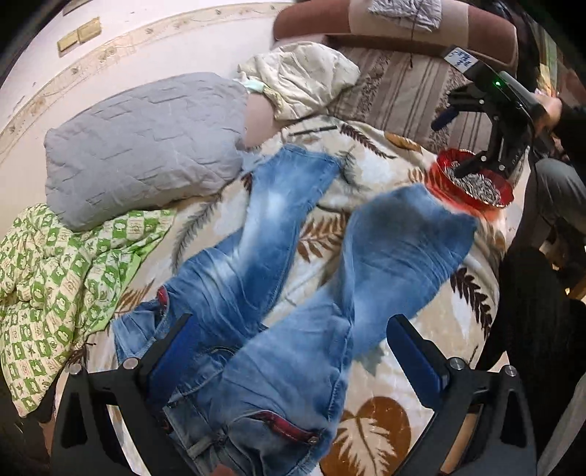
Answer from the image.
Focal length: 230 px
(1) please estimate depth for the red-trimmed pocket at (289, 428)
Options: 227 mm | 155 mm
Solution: 155 mm
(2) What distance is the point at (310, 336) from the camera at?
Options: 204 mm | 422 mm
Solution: 204 mm
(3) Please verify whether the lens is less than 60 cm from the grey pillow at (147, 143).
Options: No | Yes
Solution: Yes
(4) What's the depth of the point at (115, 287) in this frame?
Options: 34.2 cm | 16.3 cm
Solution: 34.2 cm
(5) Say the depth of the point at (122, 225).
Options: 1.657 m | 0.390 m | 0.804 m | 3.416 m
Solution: 0.390 m
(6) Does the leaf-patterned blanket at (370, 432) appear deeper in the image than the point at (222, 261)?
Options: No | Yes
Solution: No
